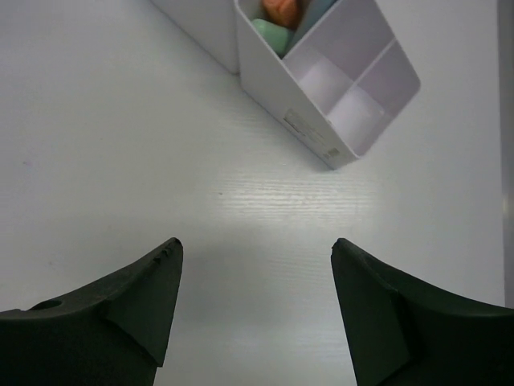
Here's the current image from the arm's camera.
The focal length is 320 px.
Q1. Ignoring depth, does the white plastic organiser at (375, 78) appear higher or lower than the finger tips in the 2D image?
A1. The white plastic organiser at (375, 78) is higher in the 2D image.

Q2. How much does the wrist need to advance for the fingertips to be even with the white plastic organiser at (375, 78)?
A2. About 20.6 cm, forward only.

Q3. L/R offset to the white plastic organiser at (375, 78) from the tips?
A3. Best guess: 11.6 cm to the right.

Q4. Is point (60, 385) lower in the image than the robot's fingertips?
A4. Yes.

